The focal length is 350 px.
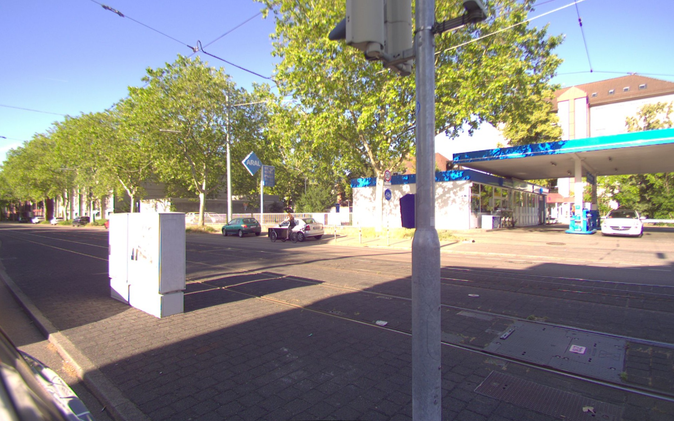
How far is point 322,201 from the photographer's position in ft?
103

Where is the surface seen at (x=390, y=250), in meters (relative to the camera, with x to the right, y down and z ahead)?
(2.62, 1.80, 15.67)

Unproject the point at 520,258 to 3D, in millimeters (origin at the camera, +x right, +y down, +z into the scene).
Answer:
(6557, 1669, 12155)

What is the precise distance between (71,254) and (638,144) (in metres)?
25.5

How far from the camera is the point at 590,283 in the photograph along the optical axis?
6.76 meters

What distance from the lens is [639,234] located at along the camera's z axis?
18196mm

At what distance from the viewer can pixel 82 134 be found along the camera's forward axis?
1614 inches

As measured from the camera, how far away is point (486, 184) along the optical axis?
2527 centimetres

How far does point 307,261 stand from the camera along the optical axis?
1012cm

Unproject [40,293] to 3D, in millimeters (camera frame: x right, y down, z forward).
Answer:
(-5391, 1505, 6473)

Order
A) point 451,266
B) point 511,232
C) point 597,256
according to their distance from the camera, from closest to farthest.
point 451,266, point 597,256, point 511,232

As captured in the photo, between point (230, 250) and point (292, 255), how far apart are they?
334 cm

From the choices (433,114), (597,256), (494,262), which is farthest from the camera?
(597,256)

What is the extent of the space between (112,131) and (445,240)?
4176 centimetres

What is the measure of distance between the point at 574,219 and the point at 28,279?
162 feet

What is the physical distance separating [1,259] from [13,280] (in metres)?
6.09

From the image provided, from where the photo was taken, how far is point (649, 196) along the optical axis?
4325cm

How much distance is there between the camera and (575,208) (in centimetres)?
4712

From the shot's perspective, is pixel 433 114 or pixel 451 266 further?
pixel 451 266

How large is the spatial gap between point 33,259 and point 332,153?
15664 millimetres

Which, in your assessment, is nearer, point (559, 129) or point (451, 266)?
point (451, 266)

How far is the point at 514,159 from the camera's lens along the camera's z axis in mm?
21376

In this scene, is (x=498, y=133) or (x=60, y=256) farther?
(x=498, y=133)
